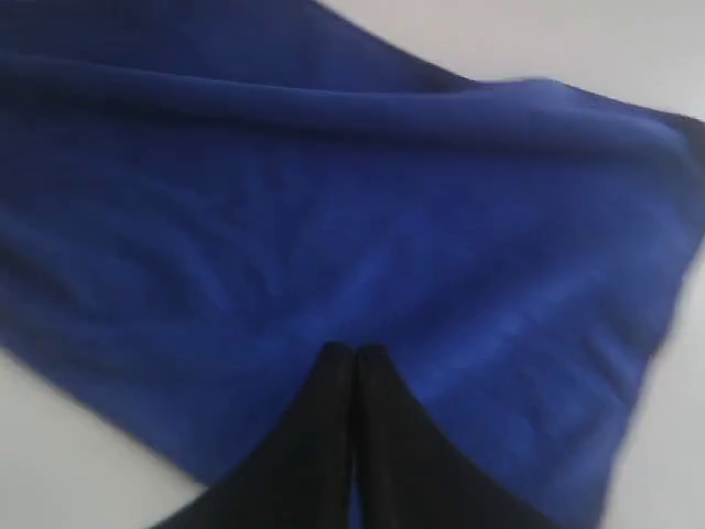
Q1. Find the distance between point (403, 182) and the camera. (Unit: inches) Format: JSON
A1. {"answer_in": 11.1}

Q2. Is the camera more than 20 in away from point (593, 157)? Format: JSON
A2. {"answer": false}

Q3. Along the viewing direction, how far away is point (218, 269)? (Unit: inches) Format: JSON
A3. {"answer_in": 10.3}

Q4. Camera-to-point (57, 92) range? (Unit: inches) Format: JSON
A4. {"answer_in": 10.5}

